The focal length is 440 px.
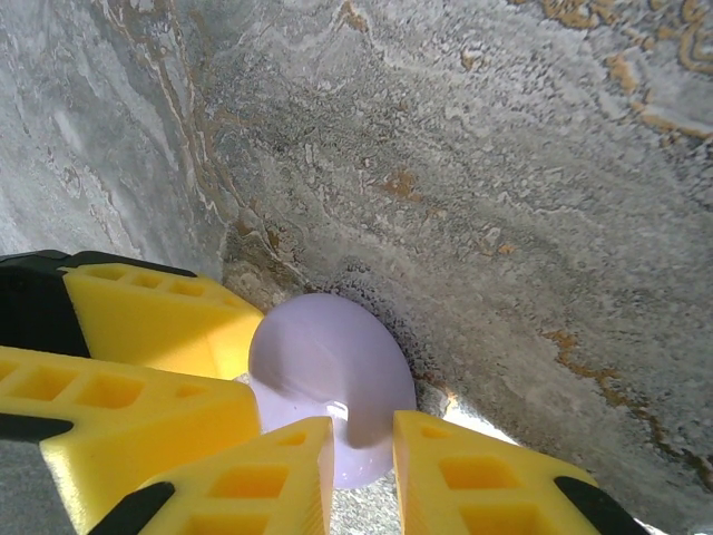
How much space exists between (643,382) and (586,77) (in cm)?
5.3

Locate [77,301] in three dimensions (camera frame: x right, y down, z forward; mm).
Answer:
(-81, 10, 125)

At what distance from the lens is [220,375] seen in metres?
0.14

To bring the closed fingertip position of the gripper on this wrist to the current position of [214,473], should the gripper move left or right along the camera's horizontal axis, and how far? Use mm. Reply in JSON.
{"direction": "left", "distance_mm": 24}

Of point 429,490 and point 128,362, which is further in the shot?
point 128,362

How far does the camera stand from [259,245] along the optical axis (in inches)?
5.34

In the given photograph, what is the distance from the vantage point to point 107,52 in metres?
0.17

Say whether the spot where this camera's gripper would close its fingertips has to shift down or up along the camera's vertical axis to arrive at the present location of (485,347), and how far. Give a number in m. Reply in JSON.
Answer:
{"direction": "up", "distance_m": 0.018}

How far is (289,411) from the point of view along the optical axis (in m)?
0.11

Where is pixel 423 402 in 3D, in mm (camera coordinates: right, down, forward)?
(16, 33, 107)

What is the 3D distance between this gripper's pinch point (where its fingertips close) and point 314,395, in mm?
15

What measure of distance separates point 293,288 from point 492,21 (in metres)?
0.08

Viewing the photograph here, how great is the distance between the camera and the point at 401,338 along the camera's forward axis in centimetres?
10.7

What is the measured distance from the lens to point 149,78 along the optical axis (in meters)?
0.16

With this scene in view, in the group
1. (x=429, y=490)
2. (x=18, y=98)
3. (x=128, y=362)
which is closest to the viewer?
(x=429, y=490)

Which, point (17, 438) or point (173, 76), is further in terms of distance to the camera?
point (173, 76)

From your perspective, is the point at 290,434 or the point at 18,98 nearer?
the point at 290,434

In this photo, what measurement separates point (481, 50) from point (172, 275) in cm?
11.3

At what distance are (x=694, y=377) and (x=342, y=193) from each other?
0.08 meters

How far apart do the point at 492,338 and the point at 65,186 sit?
241mm

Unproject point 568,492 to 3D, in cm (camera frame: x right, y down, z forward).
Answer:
(2.9, 3.1, 5.9)

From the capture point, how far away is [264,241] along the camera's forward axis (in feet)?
0.44

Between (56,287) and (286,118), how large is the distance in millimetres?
81

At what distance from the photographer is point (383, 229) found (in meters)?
0.10

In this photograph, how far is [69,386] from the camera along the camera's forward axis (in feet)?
0.27

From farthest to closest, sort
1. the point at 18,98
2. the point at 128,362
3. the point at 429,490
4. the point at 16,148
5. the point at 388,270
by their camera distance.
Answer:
1. the point at 16,148
2. the point at 18,98
3. the point at 128,362
4. the point at 388,270
5. the point at 429,490

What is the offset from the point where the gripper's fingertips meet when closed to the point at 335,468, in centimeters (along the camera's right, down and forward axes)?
(-0.6, 1.1, 0.8)
